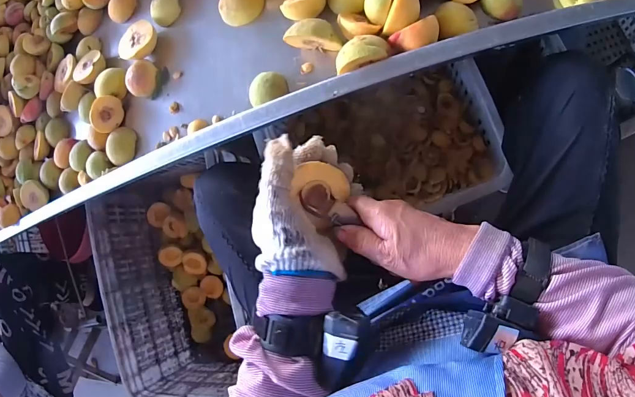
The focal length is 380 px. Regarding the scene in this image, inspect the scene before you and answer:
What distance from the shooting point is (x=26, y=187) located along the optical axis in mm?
558

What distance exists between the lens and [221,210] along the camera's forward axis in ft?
1.38

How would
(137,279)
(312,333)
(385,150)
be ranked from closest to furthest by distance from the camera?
(312,333)
(385,150)
(137,279)

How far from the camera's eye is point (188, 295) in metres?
0.88

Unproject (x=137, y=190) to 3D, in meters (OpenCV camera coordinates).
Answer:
(-0.457, -0.019, 0.879)

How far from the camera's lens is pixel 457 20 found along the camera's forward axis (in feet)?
1.18

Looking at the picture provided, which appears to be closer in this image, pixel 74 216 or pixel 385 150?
pixel 385 150

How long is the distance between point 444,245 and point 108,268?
0.72 meters

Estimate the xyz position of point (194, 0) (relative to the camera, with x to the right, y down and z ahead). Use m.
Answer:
(-0.188, -0.309, 0.507)

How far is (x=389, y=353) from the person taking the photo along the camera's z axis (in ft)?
1.04

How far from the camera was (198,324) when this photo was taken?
2.927 feet

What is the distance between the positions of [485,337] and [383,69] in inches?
10.47

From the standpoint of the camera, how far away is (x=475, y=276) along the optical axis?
267 mm

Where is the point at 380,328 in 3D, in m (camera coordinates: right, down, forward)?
(0.061, 0.124, 0.341)

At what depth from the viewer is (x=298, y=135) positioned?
0.67 m

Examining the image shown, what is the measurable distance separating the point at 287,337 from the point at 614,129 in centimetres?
39.4

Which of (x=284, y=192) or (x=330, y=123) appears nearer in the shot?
(x=284, y=192)

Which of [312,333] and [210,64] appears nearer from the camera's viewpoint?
[312,333]

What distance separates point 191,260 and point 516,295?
2.467 feet

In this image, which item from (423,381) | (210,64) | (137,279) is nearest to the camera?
(423,381)

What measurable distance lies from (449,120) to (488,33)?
0.27 m

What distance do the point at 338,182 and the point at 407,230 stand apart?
0.08 m

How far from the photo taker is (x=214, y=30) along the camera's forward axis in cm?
48.9
